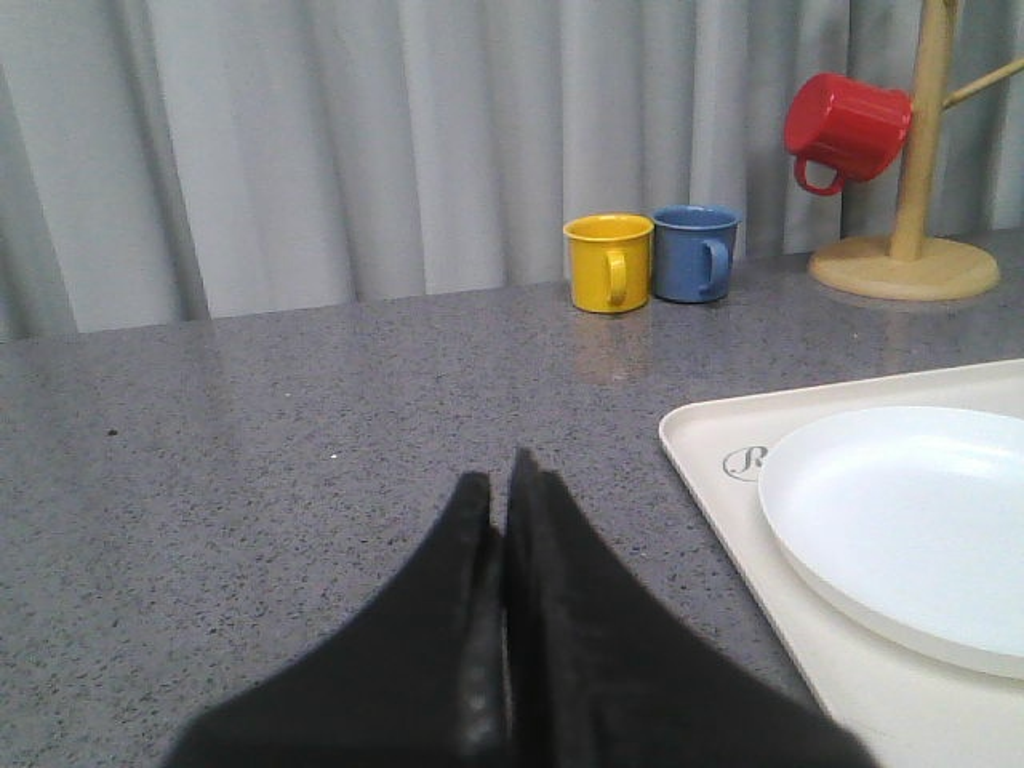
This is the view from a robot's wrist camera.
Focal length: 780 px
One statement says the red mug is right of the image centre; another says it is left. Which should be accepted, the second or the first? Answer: the first
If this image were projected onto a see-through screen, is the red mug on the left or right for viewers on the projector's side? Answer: right
